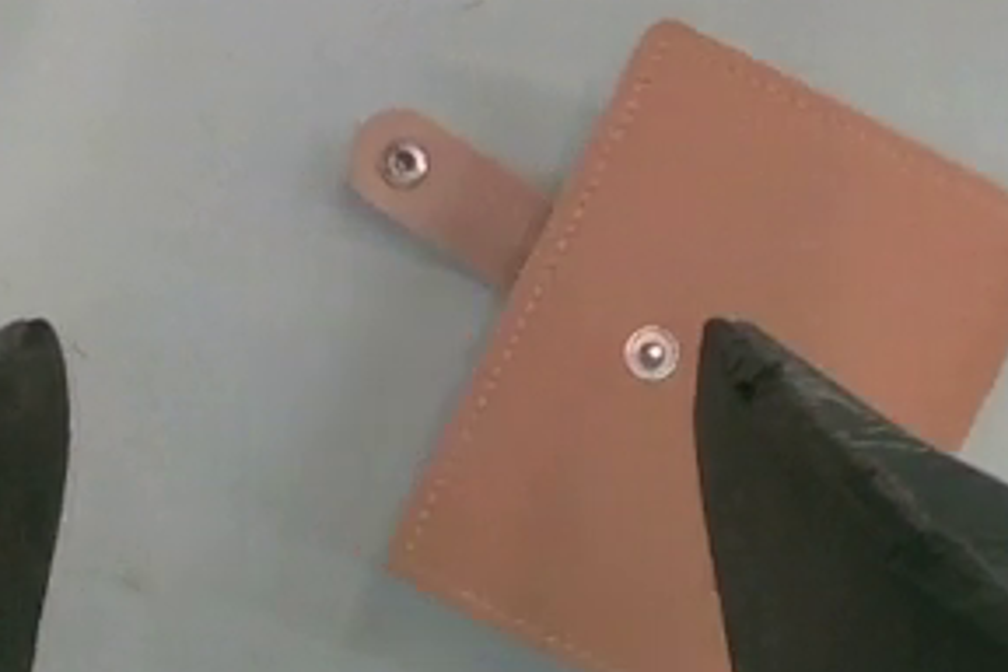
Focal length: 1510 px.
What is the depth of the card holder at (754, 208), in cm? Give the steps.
True span ≈ 10.9 cm
Edge pixels: (493, 621), (775, 70)
Span in pixels = sqrt((775 - 493)^2 + (621 - 70)^2) = 619 px
Distance from the camera = focal length * true span / span in pixels = 1510 * 10.9 / 619 = 26.6 cm
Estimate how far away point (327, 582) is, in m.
0.31
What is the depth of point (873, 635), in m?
0.09
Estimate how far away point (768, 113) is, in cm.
26.1
